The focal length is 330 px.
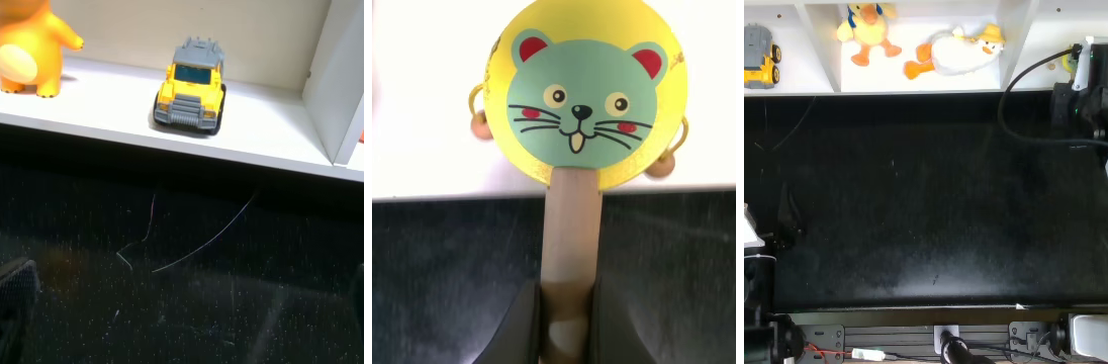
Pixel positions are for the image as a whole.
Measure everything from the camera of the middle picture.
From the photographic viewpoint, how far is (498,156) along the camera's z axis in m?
0.17

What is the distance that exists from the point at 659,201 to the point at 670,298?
0.234 feet

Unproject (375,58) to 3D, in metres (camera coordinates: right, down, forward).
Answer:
(-0.099, -0.069, 0.180)

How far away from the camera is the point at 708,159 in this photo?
17.2 cm

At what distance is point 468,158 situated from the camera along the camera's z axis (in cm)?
16.9

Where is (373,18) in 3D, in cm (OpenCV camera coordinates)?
(-10.4, -9.4, 18.5)

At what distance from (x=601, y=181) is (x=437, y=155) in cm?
11.1

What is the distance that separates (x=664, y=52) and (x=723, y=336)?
233 millimetres

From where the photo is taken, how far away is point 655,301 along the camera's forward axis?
24.2 cm

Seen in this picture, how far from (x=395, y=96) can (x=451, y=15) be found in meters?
0.06

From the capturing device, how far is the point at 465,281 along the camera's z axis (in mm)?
242

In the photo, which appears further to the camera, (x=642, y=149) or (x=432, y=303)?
(x=432, y=303)

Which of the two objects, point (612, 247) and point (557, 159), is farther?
point (612, 247)

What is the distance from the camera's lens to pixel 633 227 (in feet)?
0.83

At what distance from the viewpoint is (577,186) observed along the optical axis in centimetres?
8.4

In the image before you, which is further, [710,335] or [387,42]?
[710,335]

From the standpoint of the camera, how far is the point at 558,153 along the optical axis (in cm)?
8.3
